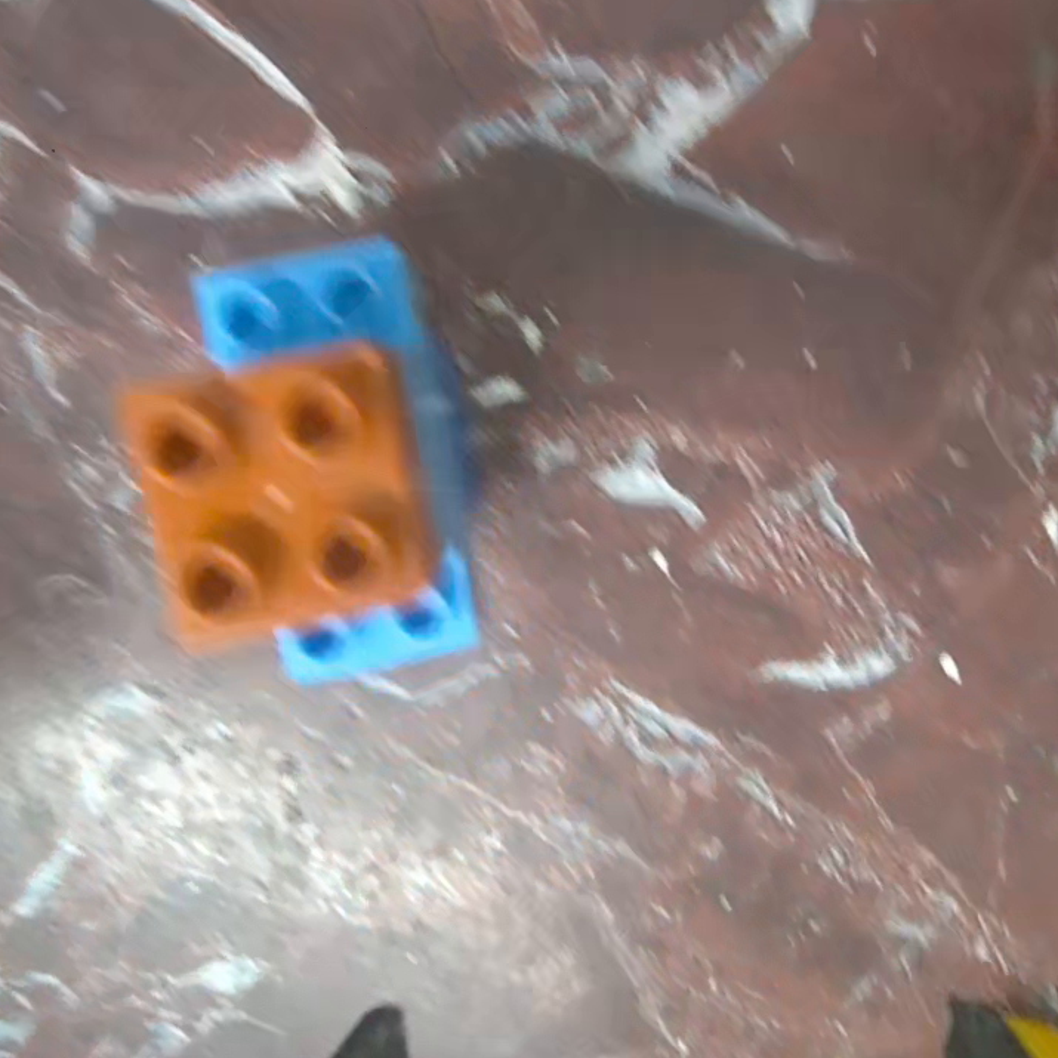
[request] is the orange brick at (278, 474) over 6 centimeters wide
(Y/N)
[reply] N
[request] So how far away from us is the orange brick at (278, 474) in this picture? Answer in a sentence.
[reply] The orange brick at (278, 474) has a depth from the camera of 12.4 centimeters.
